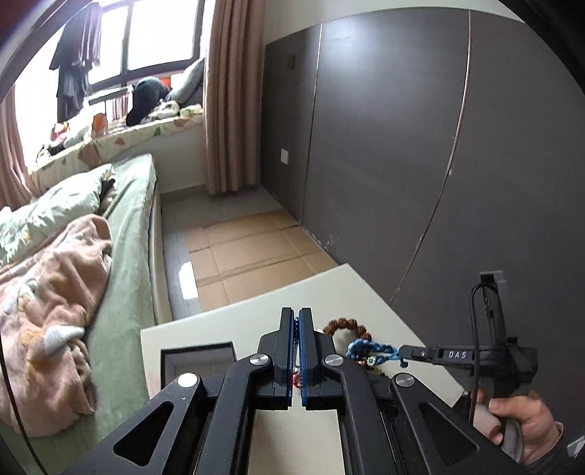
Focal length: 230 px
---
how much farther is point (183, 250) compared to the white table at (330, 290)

0.76 m.

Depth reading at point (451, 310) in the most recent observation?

0.59 m.

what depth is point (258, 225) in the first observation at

1.40 m.

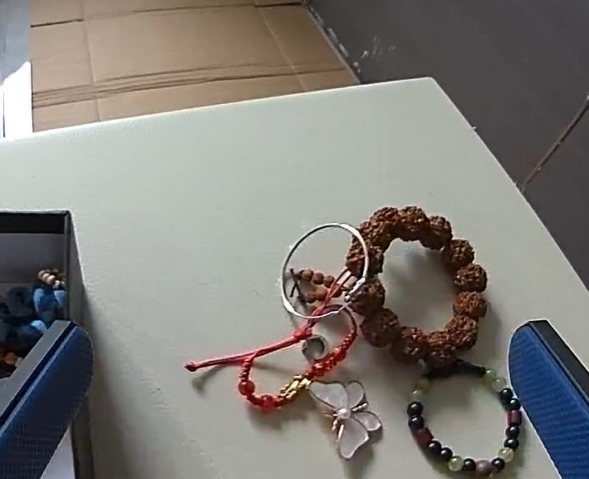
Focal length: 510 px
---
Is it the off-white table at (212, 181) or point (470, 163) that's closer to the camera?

The off-white table at (212, 181).

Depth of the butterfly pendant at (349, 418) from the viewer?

0.23 m.

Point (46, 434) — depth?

0.09 m.

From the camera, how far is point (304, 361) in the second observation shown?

0.24 m.

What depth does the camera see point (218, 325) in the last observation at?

0.24 m.

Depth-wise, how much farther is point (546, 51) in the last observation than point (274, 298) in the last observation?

0.38 m.

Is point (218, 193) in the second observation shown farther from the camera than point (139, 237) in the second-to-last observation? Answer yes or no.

No.

